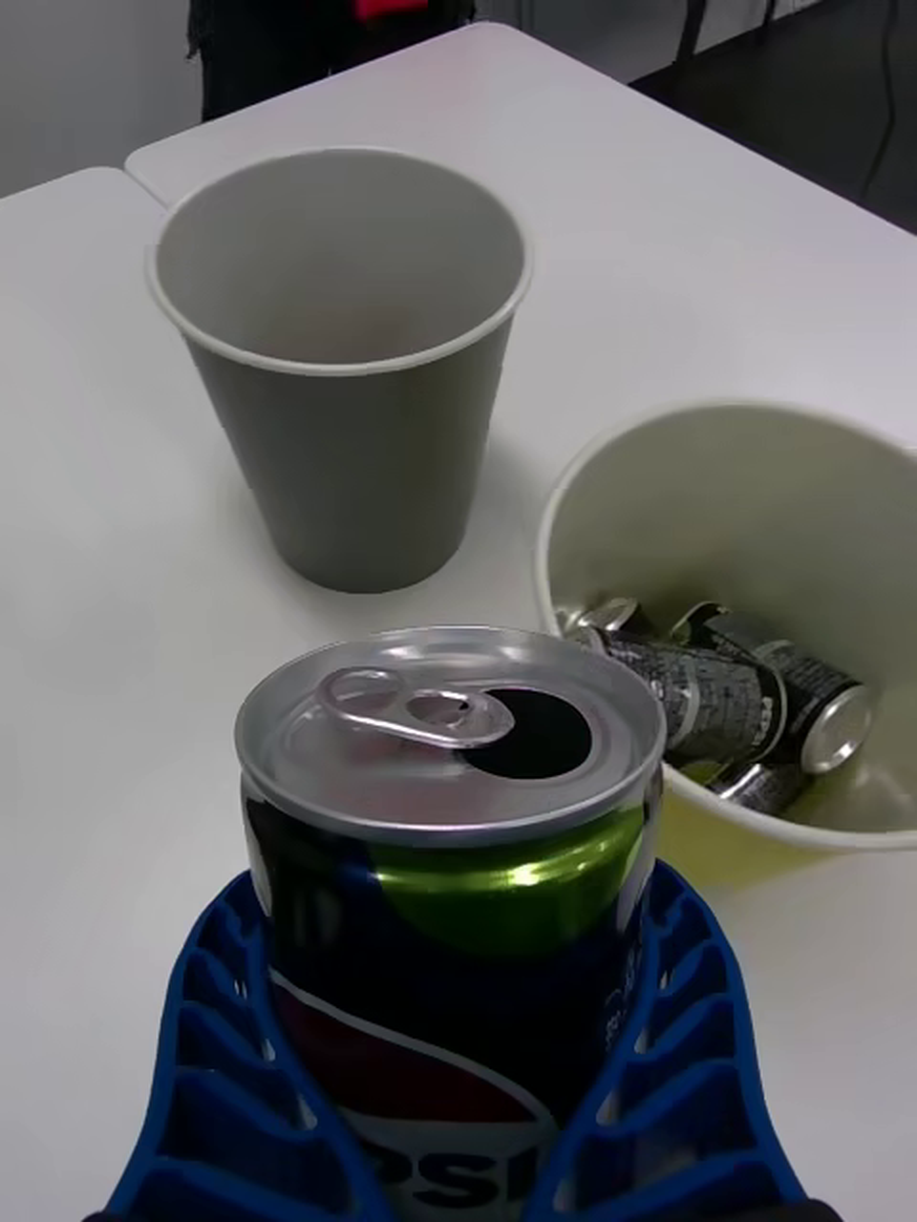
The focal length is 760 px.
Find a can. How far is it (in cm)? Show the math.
Position in the image: (826, 718)
Endpoints: (710, 602), (855, 749)
Size in the image = sqrt((855 - 710)**2 + (749 - 602)**2) = 206 px
Actual size ~ 11.1 cm
Depth = focal length * actual size / size in the image = 760 * 11.1 / 206 = 41.0 cm
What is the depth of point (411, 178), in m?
0.47
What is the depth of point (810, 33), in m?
3.12
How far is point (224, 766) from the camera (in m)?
0.48
